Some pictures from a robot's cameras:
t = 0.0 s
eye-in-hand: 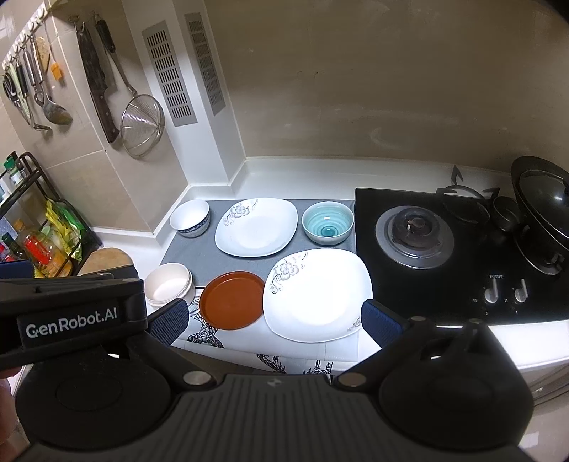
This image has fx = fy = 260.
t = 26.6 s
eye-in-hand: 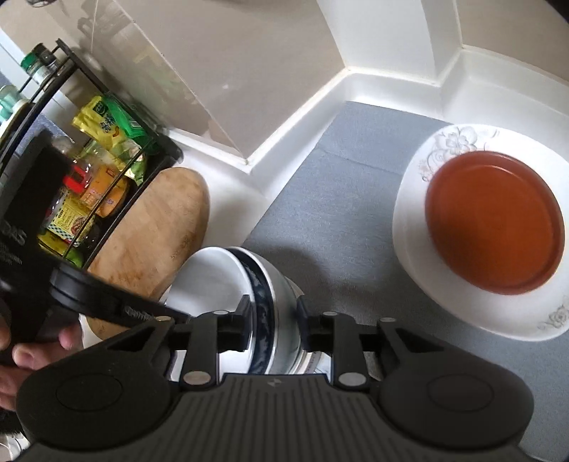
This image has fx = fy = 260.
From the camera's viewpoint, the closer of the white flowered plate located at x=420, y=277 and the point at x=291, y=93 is the white flowered plate located at x=420, y=277.
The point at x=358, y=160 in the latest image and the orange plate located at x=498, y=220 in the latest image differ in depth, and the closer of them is the orange plate located at x=498, y=220 in the latest image.
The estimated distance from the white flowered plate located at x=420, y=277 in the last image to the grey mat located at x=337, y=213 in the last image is 123mm.
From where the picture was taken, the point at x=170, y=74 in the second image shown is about 225mm away.
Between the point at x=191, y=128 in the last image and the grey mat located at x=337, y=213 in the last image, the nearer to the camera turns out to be the grey mat located at x=337, y=213 in the last image.
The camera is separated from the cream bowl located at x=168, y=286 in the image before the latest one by 591mm.
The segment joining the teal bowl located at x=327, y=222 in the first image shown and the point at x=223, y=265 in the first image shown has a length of 279mm.
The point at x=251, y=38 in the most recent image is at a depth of 235mm.
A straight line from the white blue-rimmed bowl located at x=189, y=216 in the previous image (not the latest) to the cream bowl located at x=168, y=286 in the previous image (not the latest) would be 206mm long.
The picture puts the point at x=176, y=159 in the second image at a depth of 521mm.
